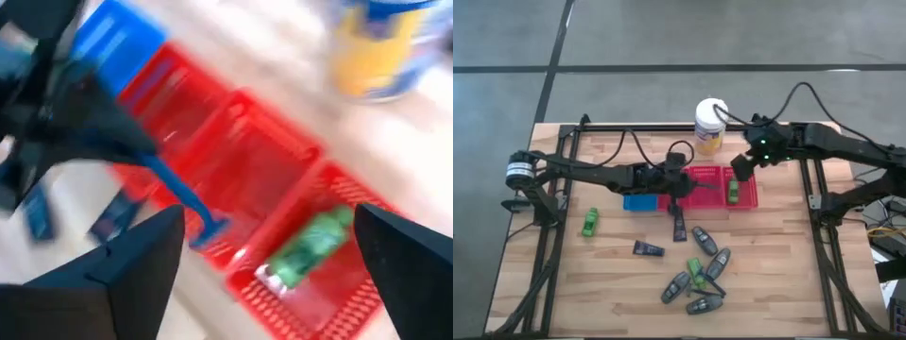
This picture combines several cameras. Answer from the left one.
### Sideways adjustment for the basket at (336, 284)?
Just about 0.080 m to the right.

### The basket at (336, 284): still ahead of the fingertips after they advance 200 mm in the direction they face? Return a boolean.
False

